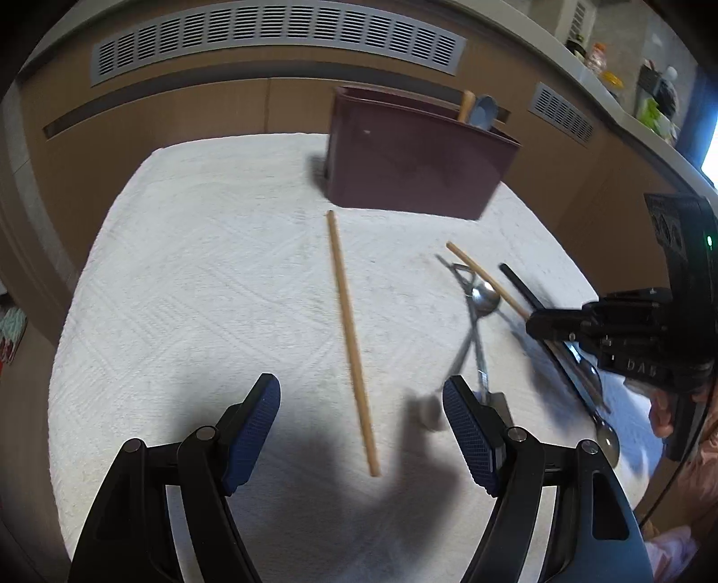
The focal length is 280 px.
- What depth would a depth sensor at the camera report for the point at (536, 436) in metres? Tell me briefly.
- About 0.143 metres from the camera.
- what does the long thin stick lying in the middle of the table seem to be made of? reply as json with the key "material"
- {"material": "wood"}
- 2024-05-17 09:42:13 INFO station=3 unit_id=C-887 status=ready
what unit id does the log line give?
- C-887
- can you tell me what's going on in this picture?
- a black gripper reaches over a white-covered table with chopsticks, spoons and a dark maroon box on it, while another black gripper comes in from the right.
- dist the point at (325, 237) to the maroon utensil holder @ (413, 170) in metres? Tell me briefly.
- About 0.102 metres, straight-line.
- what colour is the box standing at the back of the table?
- dark maroon
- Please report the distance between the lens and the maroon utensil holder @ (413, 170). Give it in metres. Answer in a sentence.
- The camera is 0.226 metres from the maroon utensil holder @ (413, 170).
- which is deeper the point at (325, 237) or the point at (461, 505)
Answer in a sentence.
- The point at (325, 237) lies farther out.
